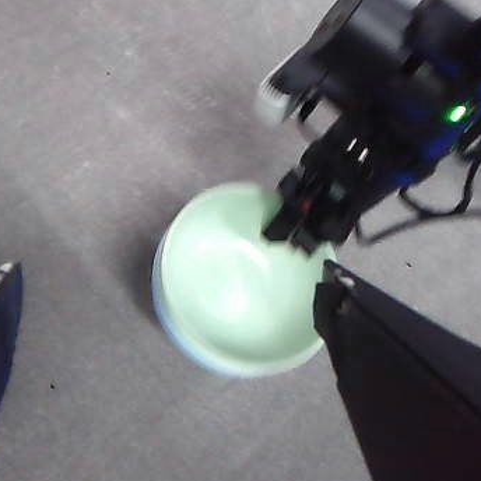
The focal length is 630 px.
In the gripper's forward direction, the gap from the tips to the green bowl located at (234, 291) measures 32.4 centimeters.
The left/right displacement of the green bowl relative to the tool tip is 5.1 centimeters right.
Pointing the TCP at the green bowl means moving it in the image down.
